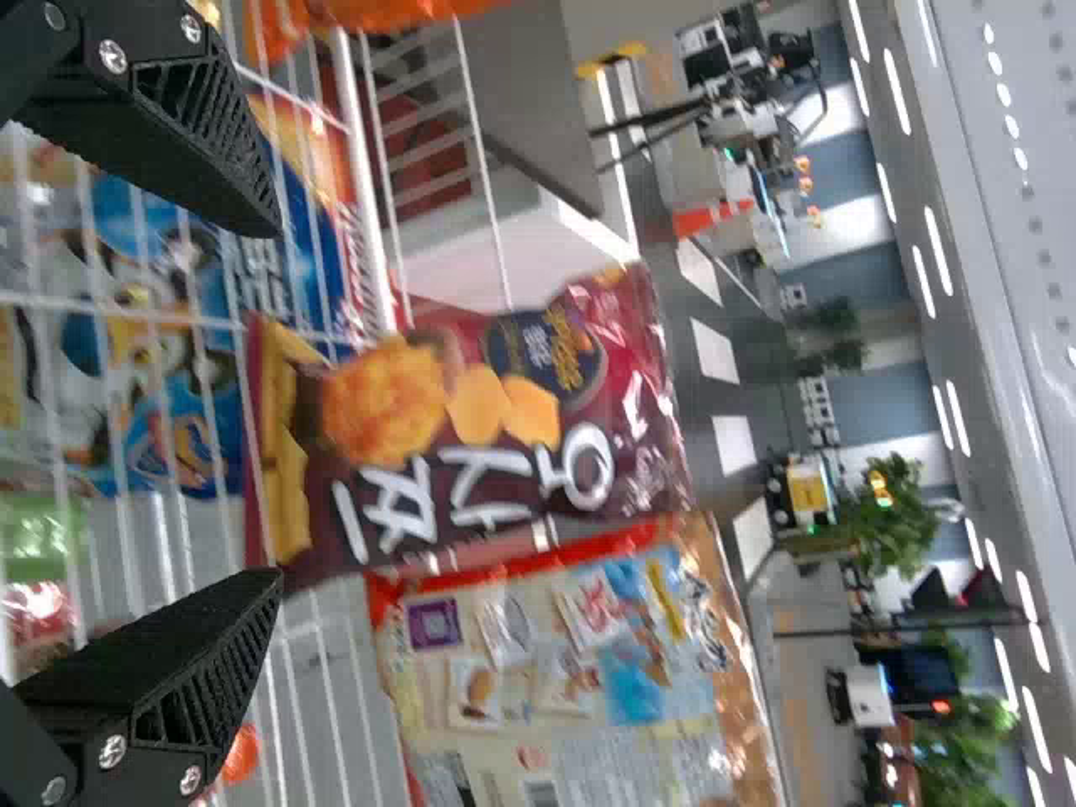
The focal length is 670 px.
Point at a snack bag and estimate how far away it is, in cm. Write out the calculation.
Position in the image: (476, 424)
Edges: (261, 457), (672, 397)
Size in pixels = √((672 - 261)² + (457 - 397)²) = 415 px
Real size ≈ 23.2 cm
Distance from the camera = focal length · real size / size in pixels = 670 · 23.2 / 415 = 37.5 cm
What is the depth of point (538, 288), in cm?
226.3
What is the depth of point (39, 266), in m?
0.441
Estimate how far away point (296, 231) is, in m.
0.442
